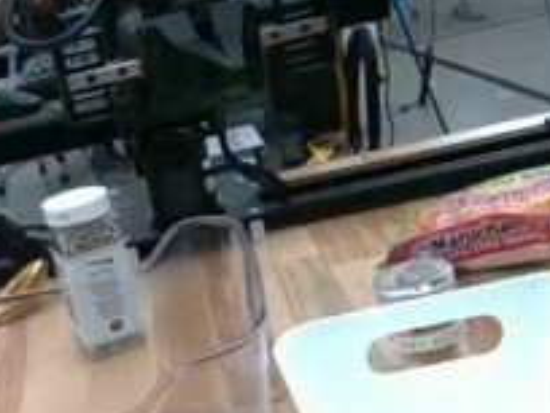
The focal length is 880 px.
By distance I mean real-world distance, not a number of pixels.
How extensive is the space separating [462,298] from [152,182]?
15.53 inches

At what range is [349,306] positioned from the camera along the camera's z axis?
1.957 ft

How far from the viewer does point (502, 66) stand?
17.809ft

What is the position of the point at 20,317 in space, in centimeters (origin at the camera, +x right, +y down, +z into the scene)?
(-19.9, 8.6, 66.6)

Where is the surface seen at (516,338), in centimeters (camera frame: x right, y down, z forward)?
(9.8, 5.7, 39.5)

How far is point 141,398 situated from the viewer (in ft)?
1.68

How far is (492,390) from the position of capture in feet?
1.31

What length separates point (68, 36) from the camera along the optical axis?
0.54 meters

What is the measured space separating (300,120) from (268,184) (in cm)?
19.2

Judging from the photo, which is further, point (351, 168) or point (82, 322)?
point (351, 168)

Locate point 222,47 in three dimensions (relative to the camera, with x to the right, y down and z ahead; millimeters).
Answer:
(-34, -94, 543)

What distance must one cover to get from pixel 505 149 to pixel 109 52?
39.8cm

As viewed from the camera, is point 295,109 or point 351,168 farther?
point 351,168

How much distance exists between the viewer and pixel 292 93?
59.3 cm

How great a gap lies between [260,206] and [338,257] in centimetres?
10.8

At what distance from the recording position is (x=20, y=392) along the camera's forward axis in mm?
541

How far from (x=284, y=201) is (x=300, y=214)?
0.91 inches

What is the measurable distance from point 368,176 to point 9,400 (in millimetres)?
418

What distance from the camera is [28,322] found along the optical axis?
0.65 meters

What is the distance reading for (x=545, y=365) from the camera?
0.39 meters
